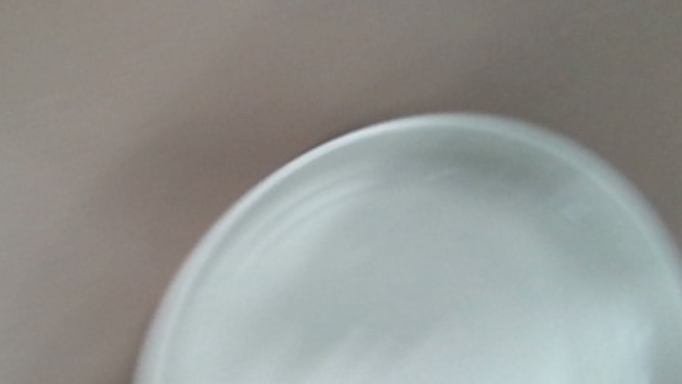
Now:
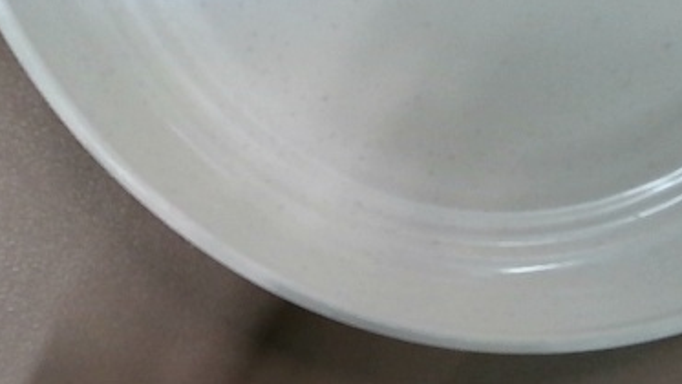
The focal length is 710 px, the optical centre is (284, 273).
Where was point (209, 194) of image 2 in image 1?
out of view
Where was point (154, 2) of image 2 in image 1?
out of view
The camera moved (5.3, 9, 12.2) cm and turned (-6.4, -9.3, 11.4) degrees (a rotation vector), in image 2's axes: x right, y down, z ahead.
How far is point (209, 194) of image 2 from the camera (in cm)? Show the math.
Match in image 1: out of view, so can't triangulate
Estimated depth ≈ 12.1 cm
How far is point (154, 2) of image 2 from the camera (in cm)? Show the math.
Match in image 1: out of view, so can't triangulate
Estimated depth ≈ 12.6 cm
